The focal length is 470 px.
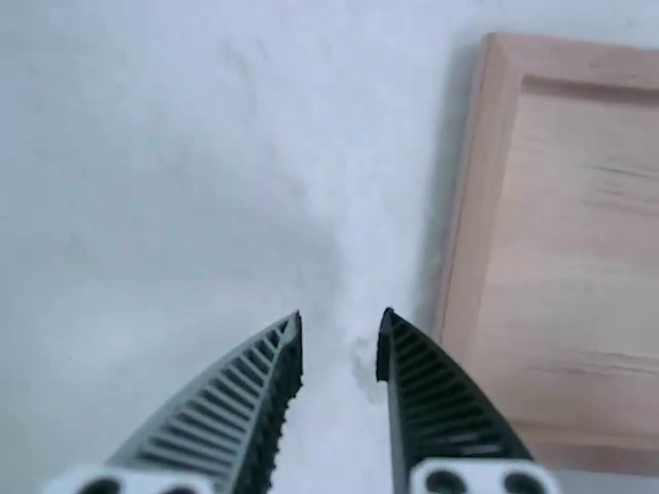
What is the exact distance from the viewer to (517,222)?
12.7cm

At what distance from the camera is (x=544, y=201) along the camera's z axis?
12.6 centimetres

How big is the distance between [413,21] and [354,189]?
0.043m

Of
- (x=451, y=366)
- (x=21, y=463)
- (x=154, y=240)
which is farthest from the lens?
(x=21, y=463)

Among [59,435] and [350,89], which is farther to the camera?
[59,435]

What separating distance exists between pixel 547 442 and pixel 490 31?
0.401ft

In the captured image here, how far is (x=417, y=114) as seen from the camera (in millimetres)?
120

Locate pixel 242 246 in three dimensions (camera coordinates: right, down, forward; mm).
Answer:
(-21, 1, 130)

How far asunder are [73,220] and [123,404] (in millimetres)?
59

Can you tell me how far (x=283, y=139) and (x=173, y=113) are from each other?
0.095 ft

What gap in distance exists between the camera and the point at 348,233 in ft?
0.424

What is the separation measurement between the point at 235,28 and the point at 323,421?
11.4cm

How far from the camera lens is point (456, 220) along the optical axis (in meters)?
0.127

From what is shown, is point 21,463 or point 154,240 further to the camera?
point 21,463

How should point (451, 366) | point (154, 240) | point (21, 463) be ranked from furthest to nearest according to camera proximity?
1. point (21, 463)
2. point (154, 240)
3. point (451, 366)

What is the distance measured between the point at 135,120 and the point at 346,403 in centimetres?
10.1

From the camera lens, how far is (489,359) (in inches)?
5.46

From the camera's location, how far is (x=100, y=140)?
0.403 feet

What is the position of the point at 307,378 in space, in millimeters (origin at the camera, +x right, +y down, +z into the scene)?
(-3, 41, 142)

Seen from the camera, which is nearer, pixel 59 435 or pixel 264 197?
pixel 264 197

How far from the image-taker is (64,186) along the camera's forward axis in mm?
126

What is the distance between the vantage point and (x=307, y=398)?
0.144m

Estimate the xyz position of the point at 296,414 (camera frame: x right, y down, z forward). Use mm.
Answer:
(-7, 54, 146)
